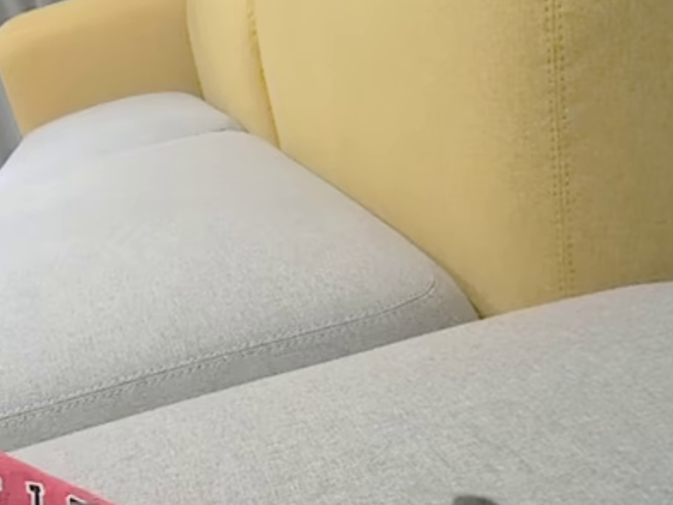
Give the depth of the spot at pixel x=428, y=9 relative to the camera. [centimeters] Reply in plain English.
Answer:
Close to 72.8 centimeters.
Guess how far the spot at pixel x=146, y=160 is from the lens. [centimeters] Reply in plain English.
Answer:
It's about 141.0 centimeters away.
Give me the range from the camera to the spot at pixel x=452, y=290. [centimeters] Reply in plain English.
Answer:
About 68.8 centimeters.
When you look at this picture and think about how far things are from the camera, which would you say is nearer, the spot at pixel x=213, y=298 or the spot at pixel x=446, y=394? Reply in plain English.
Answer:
Should be the spot at pixel x=446, y=394.
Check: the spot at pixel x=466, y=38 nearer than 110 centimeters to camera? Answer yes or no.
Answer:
yes
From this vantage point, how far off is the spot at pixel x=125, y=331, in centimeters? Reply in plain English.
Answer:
About 64.6 centimeters.
